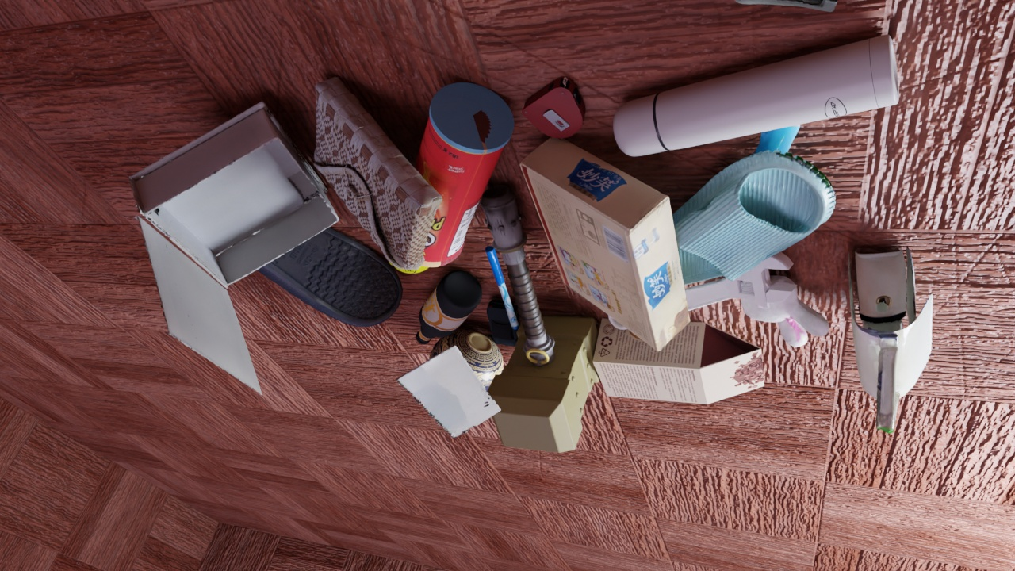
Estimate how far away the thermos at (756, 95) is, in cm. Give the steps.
Opposite edges: (616, 140), (896, 68)
Physical span across the line of sight ≈ 24.1 cm
Span in pixels = √((896 - 616)² + (140 - 68)²) = 289 px
Focal length ≈ 730 px
Distance from the camera = focal length × physical span / span in pixels = 730 × 24.1 / 289 = 60.9 cm
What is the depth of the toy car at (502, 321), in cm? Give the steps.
Opposite edges: (497, 295), (507, 345)
Physical span across the line of sight ≈ 7.3 cm
Span in pixels = √((507 - 497)² + (345 - 295)²) = 51 px
Distance from the camera = focal length × physical span / span in pixels = 730 × 7.3 / 51 = 104.5 cm
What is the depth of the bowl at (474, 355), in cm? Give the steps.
Opposite edges: (441, 338), (500, 374)
Physical span across the line of sight ≈ 10.2 cm
Span in pixels = √((500 - 441)² + (374 - 338)²) = 69 px
Distance from the camera = focal length × physical span / span in pixels = 730 × 10.2 / 69 = 107.9 cm
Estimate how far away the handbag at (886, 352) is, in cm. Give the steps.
Opposite edges: (890, 251), (890, 433)
Physical span across the line of sight ≈ 18.4 cm
Span in pixels = 433 - 251 = 182 px
Distance from the camera = focal length × physical span / span in pixels = 730 × 18.4 / 182 = 73.8 cm
